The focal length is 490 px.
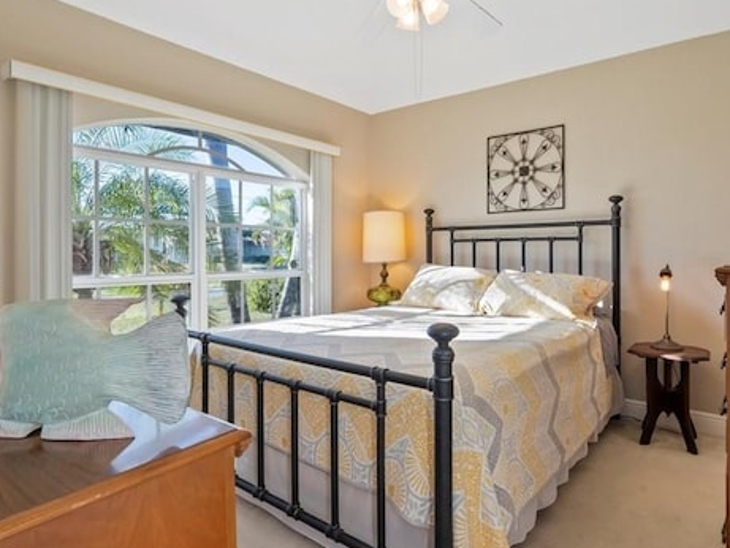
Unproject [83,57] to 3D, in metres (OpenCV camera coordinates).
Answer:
(-1.53, -1.19, 2.76)

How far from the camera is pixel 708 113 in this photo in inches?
109

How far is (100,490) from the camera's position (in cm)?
64

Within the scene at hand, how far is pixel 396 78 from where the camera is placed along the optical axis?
386 cm

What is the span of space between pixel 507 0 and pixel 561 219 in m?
1.51

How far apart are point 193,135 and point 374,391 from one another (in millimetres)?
2487

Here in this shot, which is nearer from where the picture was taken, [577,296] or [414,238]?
[577,296]

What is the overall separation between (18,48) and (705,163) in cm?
385

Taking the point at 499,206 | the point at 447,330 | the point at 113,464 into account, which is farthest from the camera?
the point at 499,206

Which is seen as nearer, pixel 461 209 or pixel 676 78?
pixel 676 78

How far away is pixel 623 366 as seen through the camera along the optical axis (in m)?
3.17

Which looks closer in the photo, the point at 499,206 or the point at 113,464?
the point at 113,464

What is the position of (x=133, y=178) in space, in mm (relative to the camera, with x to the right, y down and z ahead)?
(-1406, -594, 3102)

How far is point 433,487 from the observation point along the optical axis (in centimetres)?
148

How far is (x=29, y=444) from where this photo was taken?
0.76 metres

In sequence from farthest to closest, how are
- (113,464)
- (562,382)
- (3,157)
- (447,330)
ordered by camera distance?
(3,157)
(562,382)
(447,330)
(113,464)

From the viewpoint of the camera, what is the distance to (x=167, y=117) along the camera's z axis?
10.2ft

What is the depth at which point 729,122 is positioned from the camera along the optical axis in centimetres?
271

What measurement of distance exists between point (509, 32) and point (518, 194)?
1.15 metres

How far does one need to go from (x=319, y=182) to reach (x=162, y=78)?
1385 millimetres

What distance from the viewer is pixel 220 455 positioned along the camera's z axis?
2.43ft

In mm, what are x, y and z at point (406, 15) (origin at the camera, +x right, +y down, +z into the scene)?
(207, -1281, 2342)

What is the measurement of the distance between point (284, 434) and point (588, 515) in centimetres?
132
